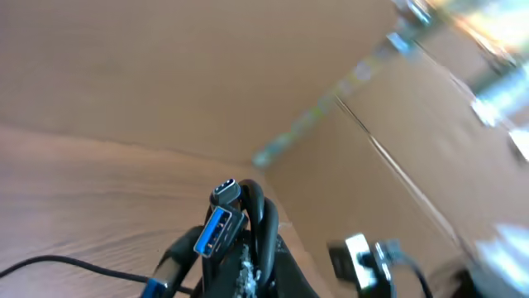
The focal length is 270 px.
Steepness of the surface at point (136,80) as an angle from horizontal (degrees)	89°
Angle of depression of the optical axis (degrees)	21°
